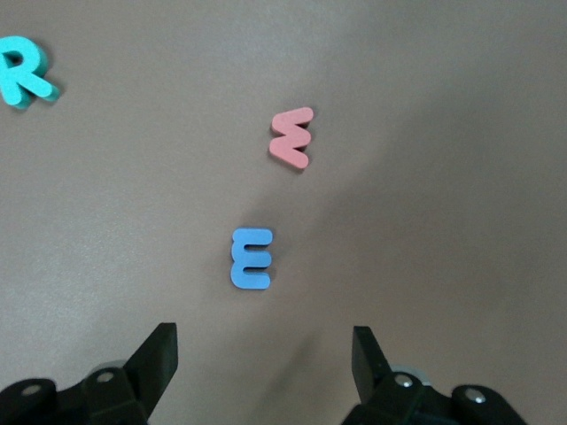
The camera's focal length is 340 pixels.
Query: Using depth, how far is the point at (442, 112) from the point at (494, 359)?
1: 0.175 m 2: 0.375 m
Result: 1: 0.175 m
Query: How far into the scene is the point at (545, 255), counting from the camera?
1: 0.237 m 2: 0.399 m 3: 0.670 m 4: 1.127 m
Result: 1: 0.237 m
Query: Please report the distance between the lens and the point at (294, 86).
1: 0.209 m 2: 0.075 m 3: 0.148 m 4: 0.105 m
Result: 1: 0.209 m
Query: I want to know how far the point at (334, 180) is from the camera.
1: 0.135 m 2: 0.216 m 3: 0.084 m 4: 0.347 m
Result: 2: 0.216 m
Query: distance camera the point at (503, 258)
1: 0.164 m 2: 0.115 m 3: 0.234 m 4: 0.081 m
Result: 3: 0.234 m
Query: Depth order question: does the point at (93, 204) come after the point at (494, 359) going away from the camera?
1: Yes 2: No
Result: 2: No
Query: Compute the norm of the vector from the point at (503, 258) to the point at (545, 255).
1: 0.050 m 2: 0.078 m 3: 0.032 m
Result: 3: 0.032 m
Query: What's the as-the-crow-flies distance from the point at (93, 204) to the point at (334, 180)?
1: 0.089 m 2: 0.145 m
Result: 2: 0.145 m
